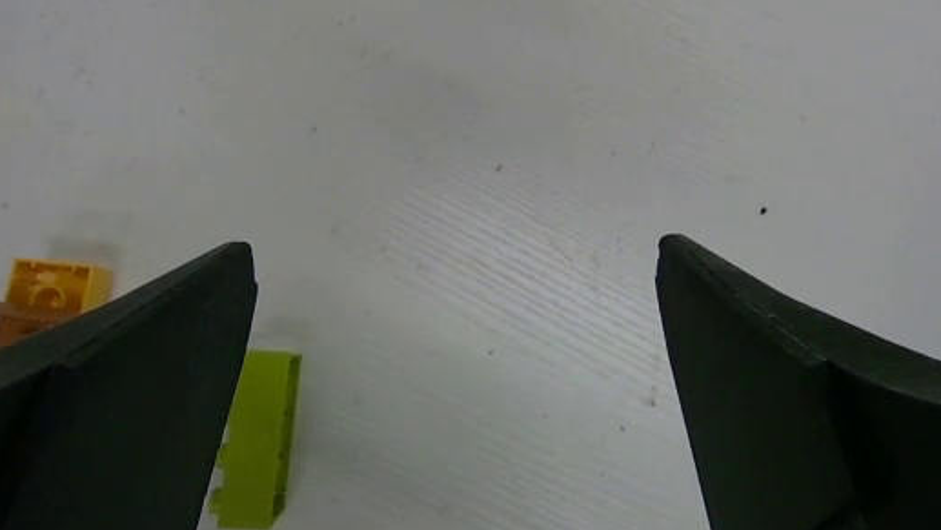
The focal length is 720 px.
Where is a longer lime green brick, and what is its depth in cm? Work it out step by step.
Location: (248, 501)
Endpoints: (244, 528), (266, 353)
Span in the image = sqrt((266 - 244)**2 + (528 - 353)**2) = 176 px
Physical span ~ 6.2 cm
Depth = focal length * physical span / span in the image = 720 * 6.2 / 176 = 25.4 cm
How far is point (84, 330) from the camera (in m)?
0.096
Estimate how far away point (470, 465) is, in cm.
30.1
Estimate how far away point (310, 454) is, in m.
0.297
